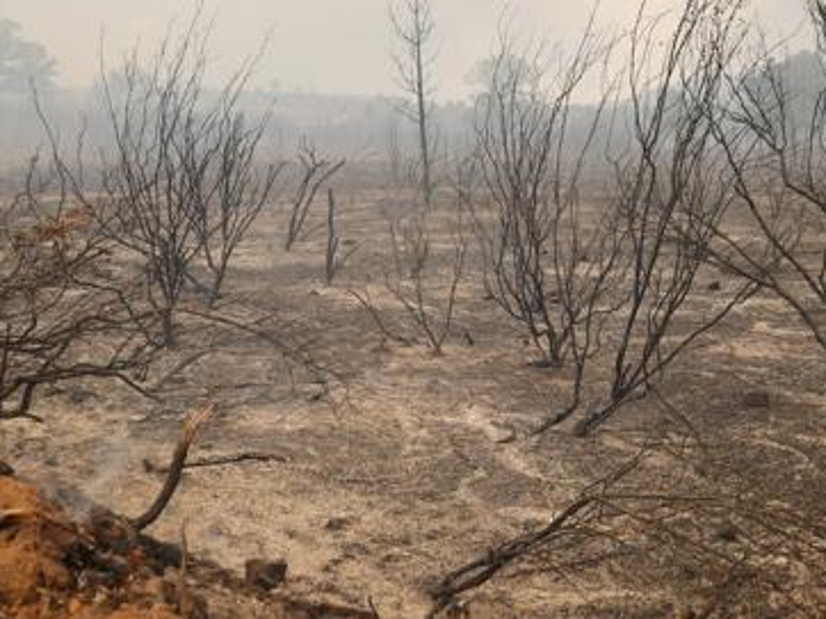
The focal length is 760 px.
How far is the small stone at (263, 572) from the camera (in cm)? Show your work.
Edge pixels: (243, 574), (287, 574)
Actual size ≈ 16.1 cm
Apparent size = 287 - 243 = 44 px
Depth = focal length × actual size / apparent size = 760 × 16.1 / 44 = 278.1 cm
